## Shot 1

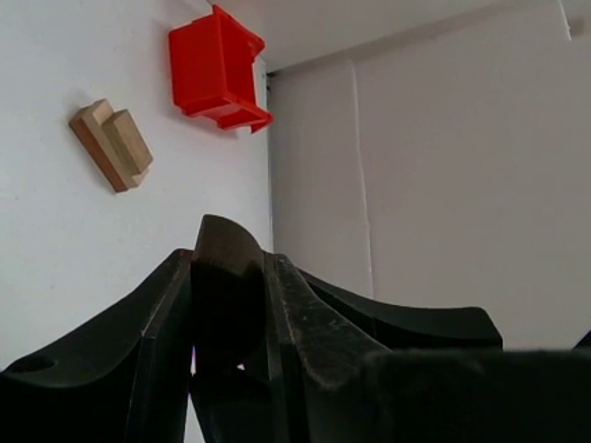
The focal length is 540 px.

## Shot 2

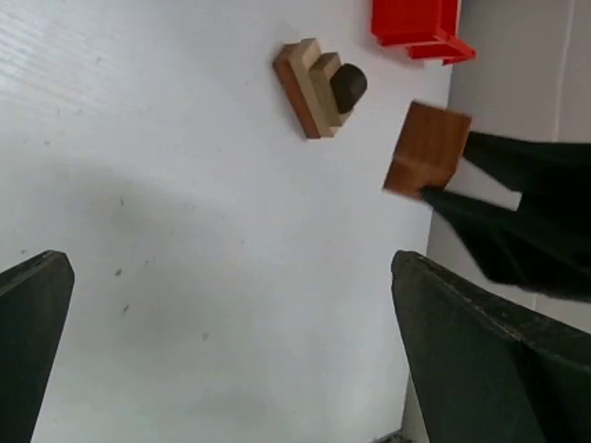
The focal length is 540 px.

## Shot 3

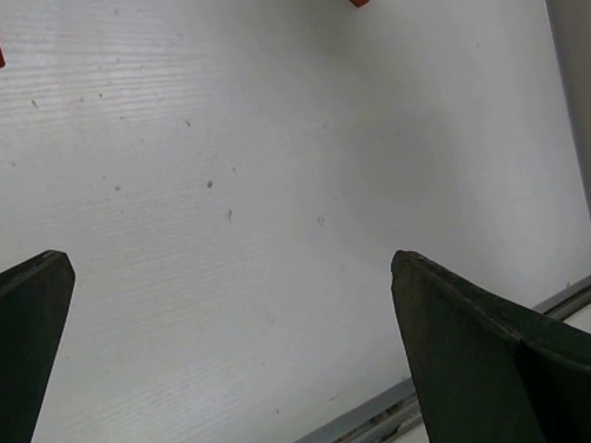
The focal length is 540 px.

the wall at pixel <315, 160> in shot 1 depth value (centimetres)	94.5
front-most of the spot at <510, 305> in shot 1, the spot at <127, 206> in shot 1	spot at <127, 206> in shot 1
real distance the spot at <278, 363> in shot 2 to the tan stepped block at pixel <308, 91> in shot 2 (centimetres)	25.6
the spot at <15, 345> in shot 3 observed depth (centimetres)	11.3
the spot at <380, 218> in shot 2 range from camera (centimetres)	67.8
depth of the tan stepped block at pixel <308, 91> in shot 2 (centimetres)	46.9
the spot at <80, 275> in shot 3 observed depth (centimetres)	32.5
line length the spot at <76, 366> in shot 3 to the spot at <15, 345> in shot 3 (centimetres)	22.8
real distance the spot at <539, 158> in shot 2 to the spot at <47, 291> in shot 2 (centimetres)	23.5
